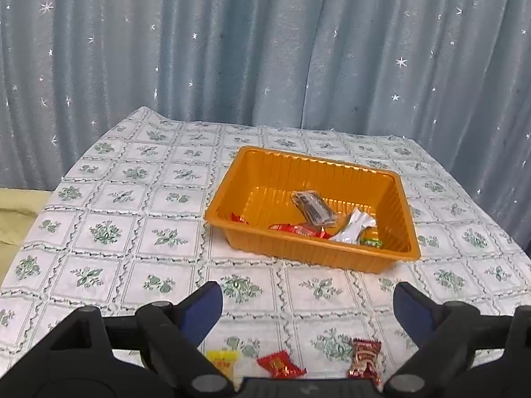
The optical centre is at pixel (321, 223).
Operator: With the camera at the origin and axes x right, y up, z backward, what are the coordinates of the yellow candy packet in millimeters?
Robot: (-85, -153, -305)
